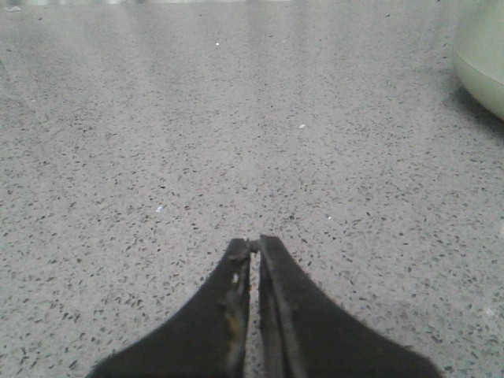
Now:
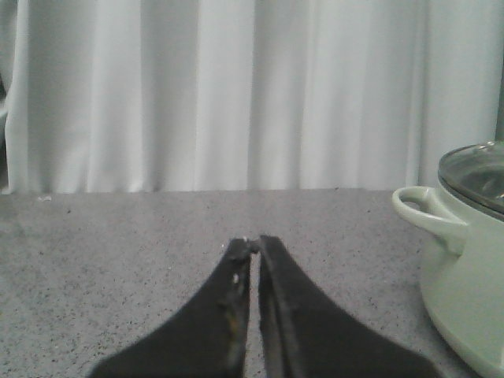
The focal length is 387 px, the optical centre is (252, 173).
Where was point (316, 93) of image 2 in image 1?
out of view
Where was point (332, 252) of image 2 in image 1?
[345, 46]
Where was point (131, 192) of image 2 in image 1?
[112, 4]
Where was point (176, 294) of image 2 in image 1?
[163, 79]
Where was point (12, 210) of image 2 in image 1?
out of view
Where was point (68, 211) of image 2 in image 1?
[39, 16]
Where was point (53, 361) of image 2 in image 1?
[21, 128]
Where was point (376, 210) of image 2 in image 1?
[397, 14]
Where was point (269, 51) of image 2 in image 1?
out of view
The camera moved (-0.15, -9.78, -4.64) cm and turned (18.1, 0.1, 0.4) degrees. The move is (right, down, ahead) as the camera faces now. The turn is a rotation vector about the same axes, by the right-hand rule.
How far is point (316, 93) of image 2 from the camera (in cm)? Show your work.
In image 1: out of view, so can't triangulate
Estimated depth ≈ 65.7 cm
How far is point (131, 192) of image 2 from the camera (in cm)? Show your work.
In image 1: (112, 4)
Lens distortion: small
Corrected for the turn = (112, 4) rotated by (-18.1, -0.1, -0.4) degrees = (122, 137)
Disparity in y = 137 - 192 = -55 px
Pixels from centre = 137 - 173 = -36 px
Depth = (focal length * move down - pixels from centre * move ahead) / disparity = (387 * (-9.78) - (-36) * (-4.64)) / (-55) = (-3784.86 - 167.04) / (-55) = -3951.9 / (-55) = 71.9 cm
